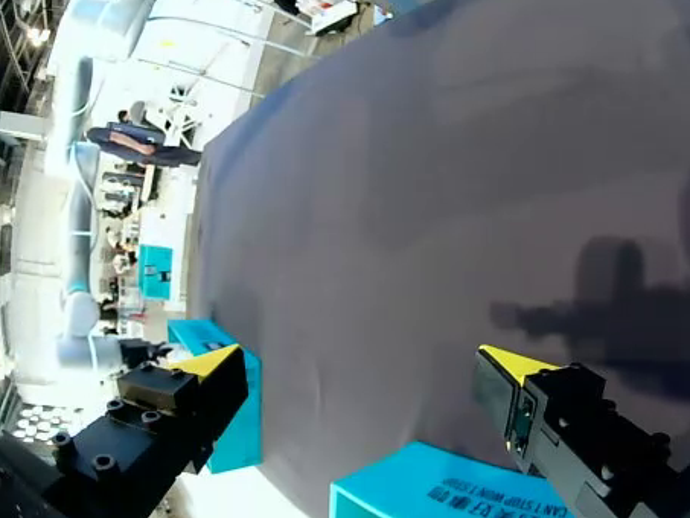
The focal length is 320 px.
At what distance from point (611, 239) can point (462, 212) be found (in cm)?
17.2

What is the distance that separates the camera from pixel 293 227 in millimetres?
602

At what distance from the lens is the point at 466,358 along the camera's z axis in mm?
330

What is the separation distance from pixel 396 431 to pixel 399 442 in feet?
0.054

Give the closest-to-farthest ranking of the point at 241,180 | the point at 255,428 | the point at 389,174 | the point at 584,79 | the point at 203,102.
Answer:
the point at 584,79, the point at 389,174, the point at 255,428, the point at 241,180, the point at 203,102

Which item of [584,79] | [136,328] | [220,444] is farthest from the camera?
[136,328]

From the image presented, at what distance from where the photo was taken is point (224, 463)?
60.3 centimetres

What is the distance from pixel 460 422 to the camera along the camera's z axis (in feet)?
1.067

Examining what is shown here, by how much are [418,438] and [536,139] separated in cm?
38.4

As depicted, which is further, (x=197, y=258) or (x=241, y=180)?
(x=197, y=258)

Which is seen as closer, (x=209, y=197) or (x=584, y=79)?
(x=584, y=79)

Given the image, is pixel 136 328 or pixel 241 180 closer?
pixel 241 180

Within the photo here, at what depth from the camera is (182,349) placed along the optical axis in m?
0.747

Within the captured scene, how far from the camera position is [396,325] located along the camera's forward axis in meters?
0.407

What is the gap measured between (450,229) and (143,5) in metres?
0.675

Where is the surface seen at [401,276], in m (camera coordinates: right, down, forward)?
(0.072, 0.023, 0.407)

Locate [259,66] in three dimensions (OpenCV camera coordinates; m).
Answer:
(-0.899, -1.933, 2.776)

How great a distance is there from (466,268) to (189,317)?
1089 mm

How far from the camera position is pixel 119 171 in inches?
194.33

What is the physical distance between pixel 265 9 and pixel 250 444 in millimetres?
3881

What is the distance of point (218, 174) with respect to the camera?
3.193 feet

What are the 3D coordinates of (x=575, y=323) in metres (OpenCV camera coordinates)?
(0.216, 0.067, 0.245)

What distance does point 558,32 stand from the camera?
24.1 centimetres
